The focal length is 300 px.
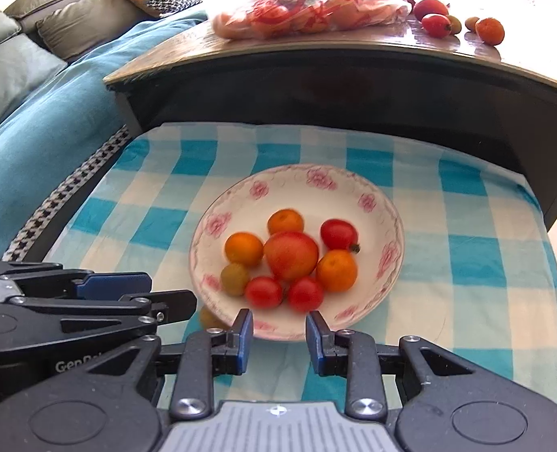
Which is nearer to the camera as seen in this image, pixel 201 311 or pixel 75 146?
pixel 201 311

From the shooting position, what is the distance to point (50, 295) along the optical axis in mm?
140

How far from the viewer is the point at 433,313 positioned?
0.21 m

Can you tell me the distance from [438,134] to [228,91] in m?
0.25

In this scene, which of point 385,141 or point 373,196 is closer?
point 373,196

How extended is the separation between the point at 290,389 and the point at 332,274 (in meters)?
0.09

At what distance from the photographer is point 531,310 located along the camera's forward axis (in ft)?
0.61

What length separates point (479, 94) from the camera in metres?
0.24

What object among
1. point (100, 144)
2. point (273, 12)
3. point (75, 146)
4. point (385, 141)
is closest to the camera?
point (273, 12)

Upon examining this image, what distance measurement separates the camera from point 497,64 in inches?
7.70

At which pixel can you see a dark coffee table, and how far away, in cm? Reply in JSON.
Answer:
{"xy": [355, 83], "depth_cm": 28.6}

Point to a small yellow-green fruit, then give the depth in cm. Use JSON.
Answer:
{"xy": [236, 278], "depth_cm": 23.6}

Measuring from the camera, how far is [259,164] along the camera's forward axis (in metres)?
0.37

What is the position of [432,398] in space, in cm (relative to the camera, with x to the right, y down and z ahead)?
(3.4, 3.8, 5.2)

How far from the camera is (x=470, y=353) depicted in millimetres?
184

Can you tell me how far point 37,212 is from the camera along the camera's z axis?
29.4cm

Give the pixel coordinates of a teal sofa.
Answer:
(32, 120)

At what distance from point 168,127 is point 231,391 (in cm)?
34.5

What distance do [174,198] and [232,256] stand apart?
5.97 inches

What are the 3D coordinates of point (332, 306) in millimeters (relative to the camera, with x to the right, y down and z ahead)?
(43, 63, 226)
